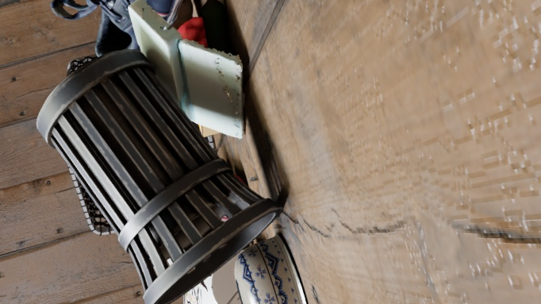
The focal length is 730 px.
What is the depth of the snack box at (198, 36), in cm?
95.3
